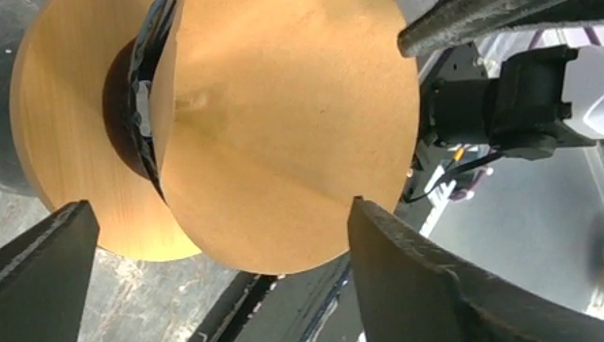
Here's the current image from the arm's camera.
<question>How far is it from the filter located at (282, 124) over to the point at (302, 175), in centimetres? Leave out the unit.</question>
<answer>2.0</answer>
<question>depth from camera for the filter located at (282, 124)
In centimetres, please. Leave out the unit.</question>
<answer>21.4</answer>
<question>Find the distance between the point at (8, 303) and the camera. In centimetres, please. Leave out the unit.</question>
<answer>8.5</answer>
<question>Can you tell how far the point at (396, 158) is from the camera, in centimetres? Leave out the unit.</question>
<answer>21.3</answer>
<question>Of the point at (445, 232) and the point at (337, 135), which one is farther from the camera?</question>
<answer>point at (445, 232)</answer>
<question>At what distance from the camera does the point at (302, 175) appear, in centimetres? Leave out the unit.</question>
<answer>21.2</answer>
<question>Distance, the point at (396, 158) to the point at (8, 303), in centimetres? Leave out the unit.</question>
<answer>15.1</answer>
<question>Give the depth of the point at (318, 222) relative to the camera. In centimetres, please. Leave out the unit.</question>
<answer>19.4</answer>
